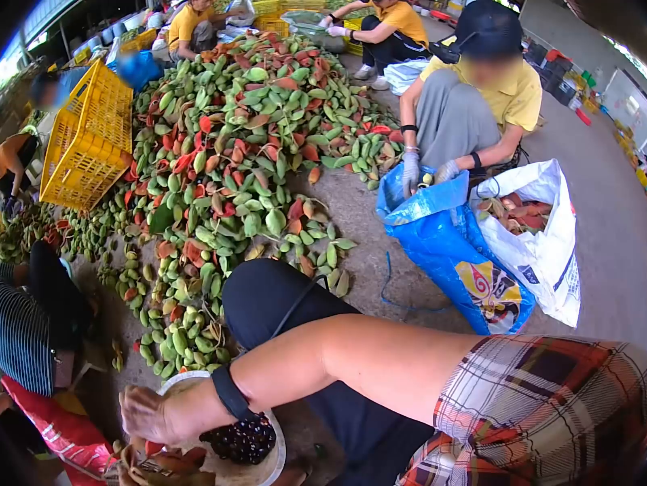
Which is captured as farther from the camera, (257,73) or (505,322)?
(257,73)

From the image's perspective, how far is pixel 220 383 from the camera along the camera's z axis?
21.7 centimetres

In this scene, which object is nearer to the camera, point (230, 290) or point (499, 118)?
point (230, 290)

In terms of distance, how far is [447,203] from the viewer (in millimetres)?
647

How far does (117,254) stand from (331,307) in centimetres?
99.7

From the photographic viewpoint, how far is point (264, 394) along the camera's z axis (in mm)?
212

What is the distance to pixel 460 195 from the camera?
66.3cm

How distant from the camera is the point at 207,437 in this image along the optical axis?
0.483 m

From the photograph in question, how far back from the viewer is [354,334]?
22.1 cm

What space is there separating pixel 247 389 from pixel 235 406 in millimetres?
24

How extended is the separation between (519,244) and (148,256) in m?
1.266

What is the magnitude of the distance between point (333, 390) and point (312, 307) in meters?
0.119

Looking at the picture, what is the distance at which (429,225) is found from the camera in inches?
26.34

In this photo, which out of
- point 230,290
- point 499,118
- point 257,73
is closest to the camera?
point 230,290

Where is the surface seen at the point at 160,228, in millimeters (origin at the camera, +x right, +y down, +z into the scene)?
(-576, -52, 739)

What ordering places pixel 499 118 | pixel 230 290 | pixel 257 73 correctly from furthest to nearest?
pixel 257 73 → pixel 499 118 → pixel 230 290

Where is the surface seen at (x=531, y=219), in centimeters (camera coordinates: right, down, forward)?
(75.3, -8.6, 67.0)

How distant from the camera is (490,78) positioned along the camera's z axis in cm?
50.9

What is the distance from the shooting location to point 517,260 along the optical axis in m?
0.589

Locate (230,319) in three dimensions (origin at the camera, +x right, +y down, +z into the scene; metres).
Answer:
(-0.128, 0.105, 0.315)

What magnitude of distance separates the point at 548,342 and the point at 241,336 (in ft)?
1.090

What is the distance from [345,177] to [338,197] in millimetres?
111

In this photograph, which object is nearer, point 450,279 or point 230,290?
point 230,290
